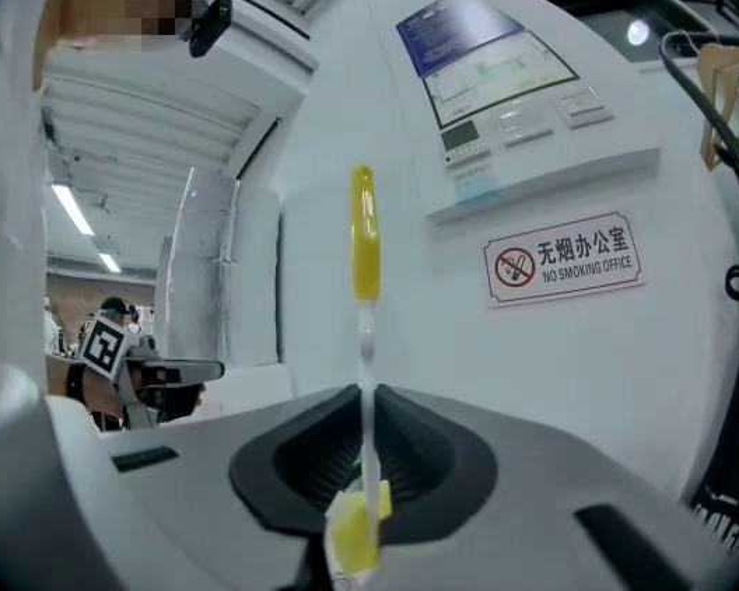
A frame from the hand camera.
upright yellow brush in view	1
